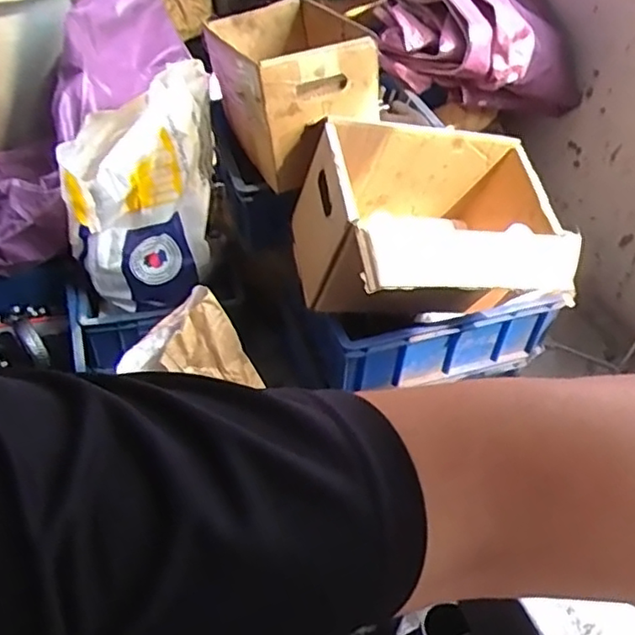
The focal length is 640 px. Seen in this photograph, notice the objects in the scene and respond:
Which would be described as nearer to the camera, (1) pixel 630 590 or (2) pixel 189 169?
(1) pixel 630 590

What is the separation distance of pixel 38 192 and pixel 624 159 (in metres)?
1.09

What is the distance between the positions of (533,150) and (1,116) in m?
1.20

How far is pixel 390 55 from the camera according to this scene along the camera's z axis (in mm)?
1234

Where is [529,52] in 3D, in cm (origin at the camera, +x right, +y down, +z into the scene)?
(38.3, -47.9, 116.7)

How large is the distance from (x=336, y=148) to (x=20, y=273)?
0.67m

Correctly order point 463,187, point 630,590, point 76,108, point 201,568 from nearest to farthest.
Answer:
1. point 201,568
2. point 630,590
3. point 463,187
4. point 76,108

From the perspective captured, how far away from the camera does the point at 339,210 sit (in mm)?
827

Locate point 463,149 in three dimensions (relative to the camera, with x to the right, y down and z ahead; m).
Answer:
(0.218, -0.250, 0.960)

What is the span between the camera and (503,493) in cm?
22.7

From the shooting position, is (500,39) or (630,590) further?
(500,39)

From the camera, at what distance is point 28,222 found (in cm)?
106.1

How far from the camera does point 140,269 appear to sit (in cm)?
108.4

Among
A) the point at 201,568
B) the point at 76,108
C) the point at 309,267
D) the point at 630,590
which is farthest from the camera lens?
the point at 76,108

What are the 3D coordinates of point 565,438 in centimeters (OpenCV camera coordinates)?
(8.7, 4.3, 22.8)

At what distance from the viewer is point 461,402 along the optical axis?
0.822 feet

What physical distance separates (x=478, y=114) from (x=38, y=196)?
2.734ft

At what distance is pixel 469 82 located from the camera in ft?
3.90

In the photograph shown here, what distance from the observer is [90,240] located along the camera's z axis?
1.07m

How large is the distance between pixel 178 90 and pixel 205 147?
9.6cm

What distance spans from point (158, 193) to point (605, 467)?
0.96m

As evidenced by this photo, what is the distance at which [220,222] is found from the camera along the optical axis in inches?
49.92

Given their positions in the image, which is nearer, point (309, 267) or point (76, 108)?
point (309, 267)
